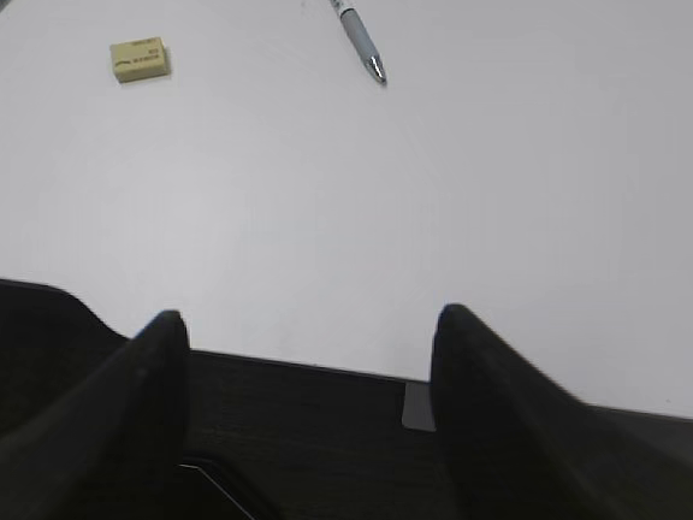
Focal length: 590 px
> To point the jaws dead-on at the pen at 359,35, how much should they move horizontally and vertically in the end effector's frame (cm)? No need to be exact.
Right 3 centimetres; up 3 centimetres
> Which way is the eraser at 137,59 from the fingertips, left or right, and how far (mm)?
Left 103 millimetres
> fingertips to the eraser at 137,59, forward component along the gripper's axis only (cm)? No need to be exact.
Approximately 28 centimetres
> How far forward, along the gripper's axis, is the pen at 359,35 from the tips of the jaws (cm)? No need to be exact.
Approximately 29 centimetres
